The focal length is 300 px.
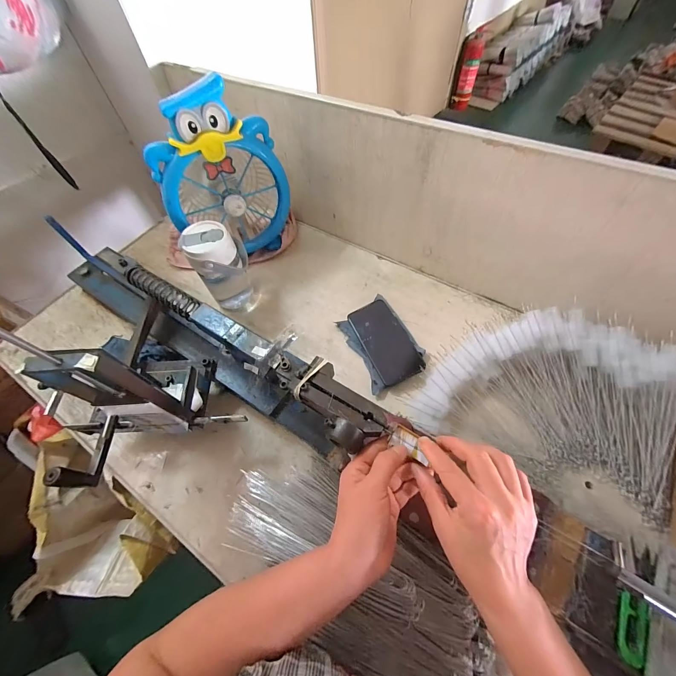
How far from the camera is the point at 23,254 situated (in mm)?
888

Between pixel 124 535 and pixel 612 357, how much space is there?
809mm

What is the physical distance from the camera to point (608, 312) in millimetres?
481

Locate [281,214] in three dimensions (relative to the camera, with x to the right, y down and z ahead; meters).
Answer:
(-0.118, -0.262, 0.644)

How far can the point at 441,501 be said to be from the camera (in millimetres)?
279

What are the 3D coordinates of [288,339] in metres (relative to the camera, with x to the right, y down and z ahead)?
(-0.063, 0.001, 0.393)

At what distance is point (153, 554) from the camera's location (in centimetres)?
50.6

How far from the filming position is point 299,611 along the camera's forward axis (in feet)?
0.837

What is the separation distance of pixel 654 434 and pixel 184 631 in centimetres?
60.6

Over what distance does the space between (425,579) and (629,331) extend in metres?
0.459

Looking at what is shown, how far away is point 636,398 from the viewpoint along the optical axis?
44.1cm

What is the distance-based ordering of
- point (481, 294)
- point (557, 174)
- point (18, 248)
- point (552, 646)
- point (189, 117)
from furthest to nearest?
1. point (18, 248)
2. point (481, 294)
3. point (189, 117)
4. point (557, 174)
5. point (552, 646)

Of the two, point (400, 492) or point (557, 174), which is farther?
point (557, 174)

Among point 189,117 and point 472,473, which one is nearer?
point 472,473

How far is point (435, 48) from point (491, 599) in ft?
9.099

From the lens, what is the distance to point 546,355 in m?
0.470

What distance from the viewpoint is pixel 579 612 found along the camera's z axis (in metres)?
0.330

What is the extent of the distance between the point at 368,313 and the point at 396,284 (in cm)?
10.5

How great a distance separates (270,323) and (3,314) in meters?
0.717

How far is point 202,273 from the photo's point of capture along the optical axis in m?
0.532

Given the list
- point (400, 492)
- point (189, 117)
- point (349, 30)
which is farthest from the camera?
point (349, 30)

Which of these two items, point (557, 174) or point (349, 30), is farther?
point (349, 30)

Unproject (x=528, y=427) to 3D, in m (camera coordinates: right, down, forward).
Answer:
(0.288, 0.135, 0.462)
